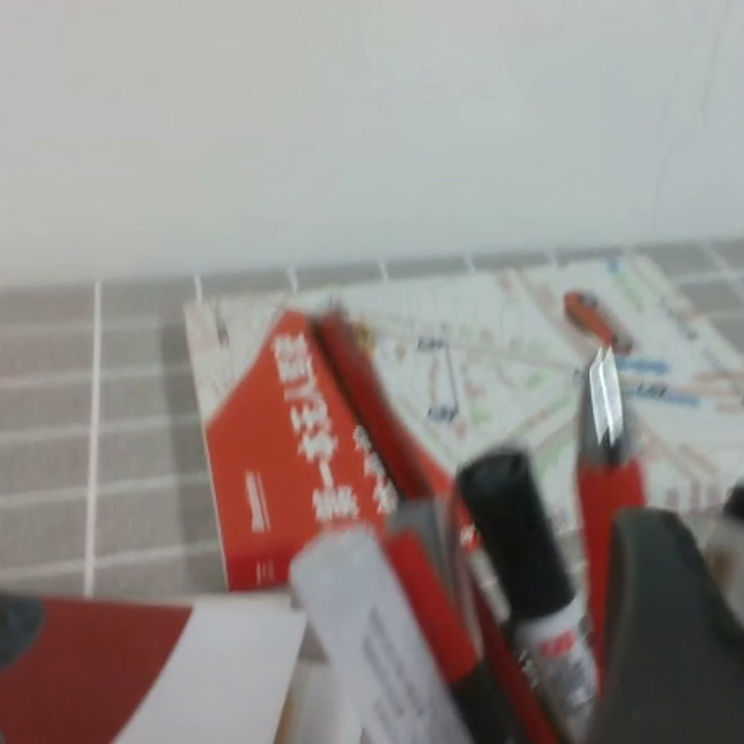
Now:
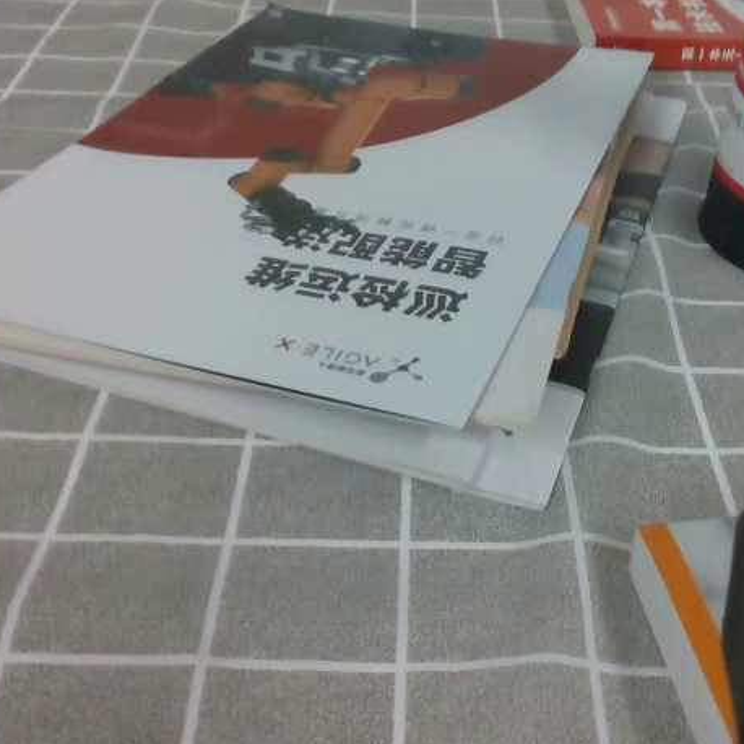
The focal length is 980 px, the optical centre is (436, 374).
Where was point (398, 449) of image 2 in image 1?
out of view
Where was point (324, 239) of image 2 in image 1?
out of view
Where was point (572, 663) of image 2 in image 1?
out of view
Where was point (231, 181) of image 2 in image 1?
out of view
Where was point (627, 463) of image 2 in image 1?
out of view
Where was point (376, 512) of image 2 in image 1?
out of view
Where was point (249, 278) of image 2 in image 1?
out of view
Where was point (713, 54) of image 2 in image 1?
hidden
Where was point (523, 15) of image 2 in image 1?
[135, 474]
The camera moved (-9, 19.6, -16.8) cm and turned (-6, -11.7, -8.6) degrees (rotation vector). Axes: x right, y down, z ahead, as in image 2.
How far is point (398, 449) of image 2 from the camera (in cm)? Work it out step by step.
In image 1: out of view, so can't triangulate
Estimated depth ≈ 29.5 cm
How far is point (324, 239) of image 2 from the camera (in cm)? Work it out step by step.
In image 1: out of view, so can't triangulate
Estimated depth ≈ 36.3 cm
